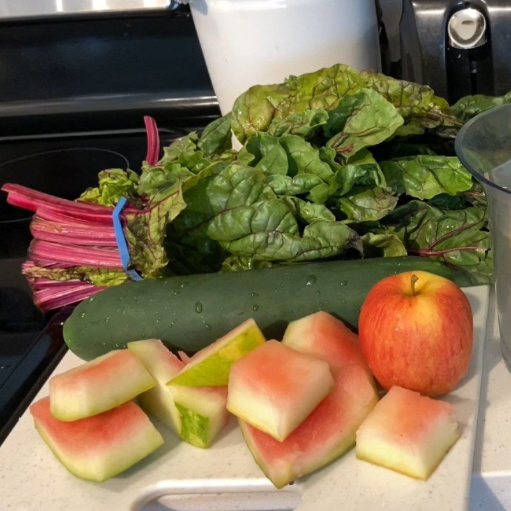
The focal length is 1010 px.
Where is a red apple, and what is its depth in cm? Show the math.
Pixel: (417, 333)
Edges: (396, 275), (439, 394)
Size in the image = √((439 - 396)² + (394 - 275)²) = 127 px
Physical size ≈ 7.4 cm
Distance = focal length · physical size / size in the image = 1010 · 7.4 / 127 = 58.9 cm
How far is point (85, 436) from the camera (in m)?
0.591
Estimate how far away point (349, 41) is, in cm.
80.6
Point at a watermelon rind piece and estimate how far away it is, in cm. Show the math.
Pixel: (316, 430)
Edges: (264, 471), (373, 386)
Size in the image = √((373 - 264)² + (471 - 386)²) = 138 px
Physical size ≈ 7.9 cm
Distance = focal length · physical size / size in the image = 1010 · 7.9 / 138 = 57.8 cm
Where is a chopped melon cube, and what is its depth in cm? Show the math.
Pixel: (98, 439)
Edges: (39, 433), (161, 443)
Size in the image = √((161 - 39)² + (443 - 433)²) = 122 px
Physical size ≈ 7.2 cm
Distance = focal length · physical size / size in the image = 1010 · 7.2 / 122 = 59.6 cm
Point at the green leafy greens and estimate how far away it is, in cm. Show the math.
Pixel: (310, 183)
Edges: (83, 198), (460, 163)
Size in the image = √((460 - 83)² + (198 - 163)²) = 379 px
Physical size ≈ 26.3 cm
Distance = focal length · physical size / size in the image = 1010 · 26.3 / 379 = 70.1 cm
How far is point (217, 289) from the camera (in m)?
0.680
